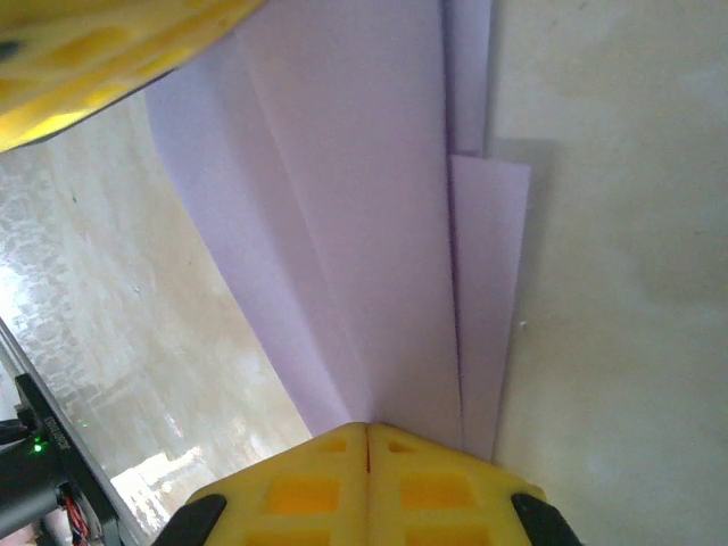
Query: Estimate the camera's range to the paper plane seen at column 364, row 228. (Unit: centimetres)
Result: 7.6 cm
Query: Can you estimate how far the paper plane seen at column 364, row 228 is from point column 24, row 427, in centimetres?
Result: 43.8 cm
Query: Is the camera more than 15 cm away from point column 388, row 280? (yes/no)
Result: no
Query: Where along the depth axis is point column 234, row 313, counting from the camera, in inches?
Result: 4.7 in
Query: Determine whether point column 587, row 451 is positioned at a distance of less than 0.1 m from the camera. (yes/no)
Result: yes
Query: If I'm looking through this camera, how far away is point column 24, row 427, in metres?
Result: 0.376 m
